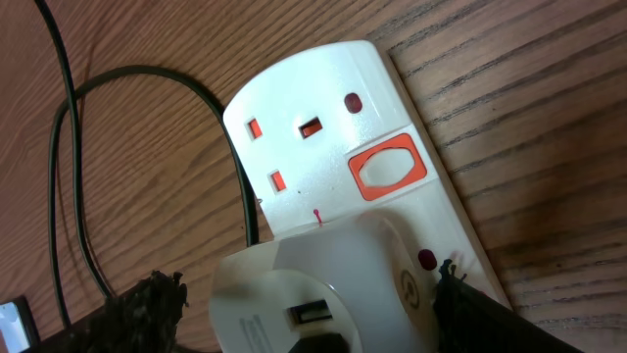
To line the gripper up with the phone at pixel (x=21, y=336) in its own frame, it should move 30.3 cm left and 21.9 cm down.
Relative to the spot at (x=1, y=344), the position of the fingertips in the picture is higher.
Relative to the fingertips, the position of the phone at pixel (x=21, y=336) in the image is lower.
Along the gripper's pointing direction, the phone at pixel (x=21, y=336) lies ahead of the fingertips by 15.6 cm.
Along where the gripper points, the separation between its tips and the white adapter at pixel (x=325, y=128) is 3.4 cm.
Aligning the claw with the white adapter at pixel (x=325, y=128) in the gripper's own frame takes 0.5 cm right and 4.0 cm up.
